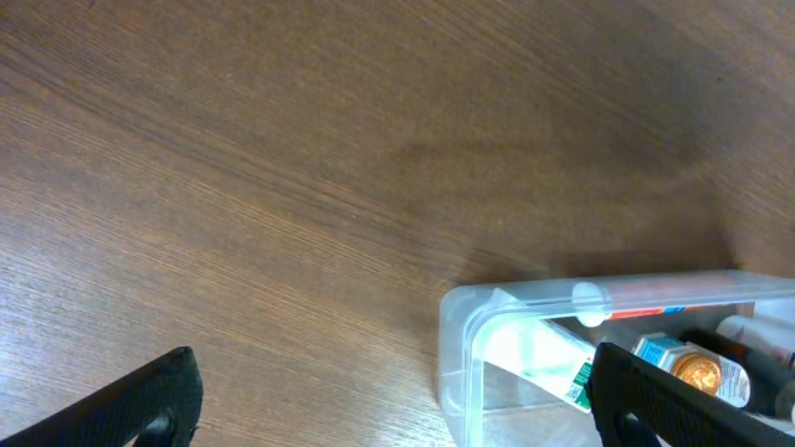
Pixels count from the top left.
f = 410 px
From the fingertips, the distance to the dark bottle at pixel (772, 402) comes to 0.375 meters.
